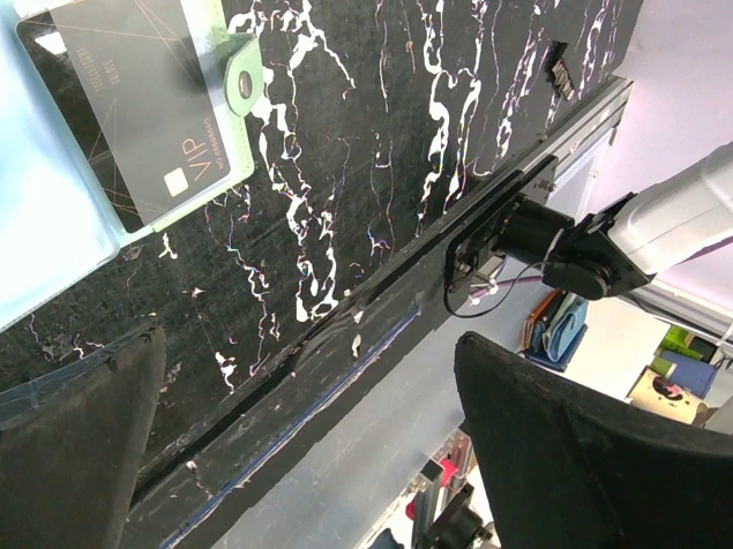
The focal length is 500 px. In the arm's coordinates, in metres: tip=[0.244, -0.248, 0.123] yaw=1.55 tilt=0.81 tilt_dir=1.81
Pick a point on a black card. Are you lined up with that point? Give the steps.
Black card: at (109, 44)
Going straight down, the gripper lands at: (138, 212)
Gap right in the picture ≈ 0.004 m
Gap up in the picture ≈ 0.064 m
Picture right, in the arm's axes = (cos(yaw), sin(yaw)) = (cos(1.55), sin(1.55)) = (0.021, 1.000)
Picture up, in the arm's axes = (-sin(yaw), cos(yaw)) = (-1.000, 0.021)
Move = gap right · picture right + gap up · picture up = 0.004 · (0.021, 1.000) + 0.064 · (-1.000, 0.021) = (-0.064, 0.005) m
Goal = tip + move = (0.244, -0.248) + (-0.064, 0.005) = (0.180, -0.243) m
Length of the move = √((-0.064)² + 0.005²) = 0.064 m
Lined up (within 0.02 m)? 0.064 ≥ 0.02, so no
